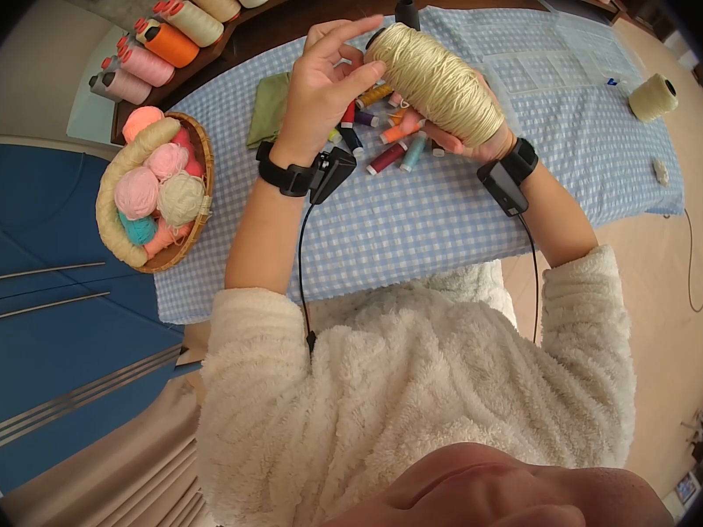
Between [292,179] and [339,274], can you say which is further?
[339,274]

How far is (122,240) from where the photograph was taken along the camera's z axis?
33.5 centimetres

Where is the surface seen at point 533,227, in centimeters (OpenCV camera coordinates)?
(23.1, -4.9, 28.5)

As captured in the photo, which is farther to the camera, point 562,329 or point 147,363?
point 147,363

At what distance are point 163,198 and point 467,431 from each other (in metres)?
0.428

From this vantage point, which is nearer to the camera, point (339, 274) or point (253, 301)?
point (253, 301)

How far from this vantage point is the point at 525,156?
24.5cm

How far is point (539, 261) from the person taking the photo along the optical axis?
0.307m

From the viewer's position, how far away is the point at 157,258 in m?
0.410

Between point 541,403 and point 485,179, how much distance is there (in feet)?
0.746

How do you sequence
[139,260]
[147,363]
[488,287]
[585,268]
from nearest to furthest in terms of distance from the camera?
[585,268] → [139,260] → [488,287] → [147,363]

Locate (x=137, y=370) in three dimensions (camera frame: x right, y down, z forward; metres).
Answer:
(-0.874, 0.424, 0.782)

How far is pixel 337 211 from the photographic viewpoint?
37.0 centimetres

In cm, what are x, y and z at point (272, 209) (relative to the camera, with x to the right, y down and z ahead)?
(-8.0, -5.5, 26.4)

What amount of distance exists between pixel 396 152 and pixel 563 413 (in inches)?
13.71

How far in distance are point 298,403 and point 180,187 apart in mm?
317

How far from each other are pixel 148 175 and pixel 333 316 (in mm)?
460

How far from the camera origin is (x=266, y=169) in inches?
9.61

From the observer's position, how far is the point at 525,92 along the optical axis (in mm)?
291

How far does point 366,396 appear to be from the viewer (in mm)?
213

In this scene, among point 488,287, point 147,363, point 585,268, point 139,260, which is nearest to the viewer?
point 585,268

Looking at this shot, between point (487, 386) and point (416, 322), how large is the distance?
15.2 cm

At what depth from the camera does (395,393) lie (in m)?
0.225
